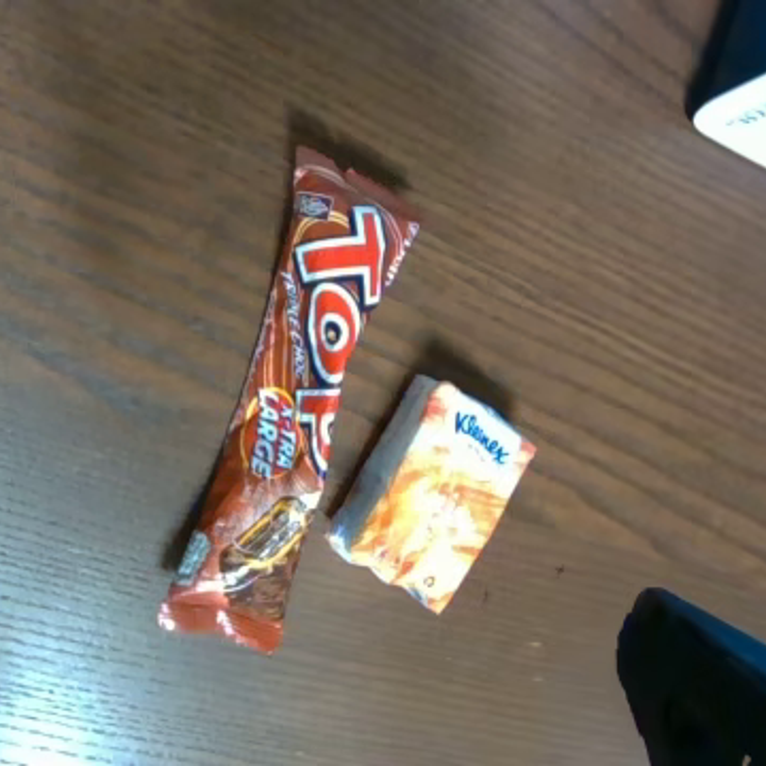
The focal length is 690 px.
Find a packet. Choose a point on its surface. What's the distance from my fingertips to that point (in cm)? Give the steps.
Where the fingertips would meet: pixel (281, 629), depth: about 9.5 cm
Packet: pixel (352, 230), depth: about 22.3 cm
Ahead = object depth - fingertip depth = 22.3 - 9.5 = 12.8 cm
Right of the fingertips: about 2.1 cm
Down from the fingertips: about -8.3 cm
Straight-line distance = sqrt(ahead^2 + right^2 + down^2) = sqrt(12.8^2 + 2.1^2 + (-8.3)^2) = 15.4 cm
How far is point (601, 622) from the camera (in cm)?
32.1
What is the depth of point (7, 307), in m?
0.229
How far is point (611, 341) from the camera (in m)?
0.301
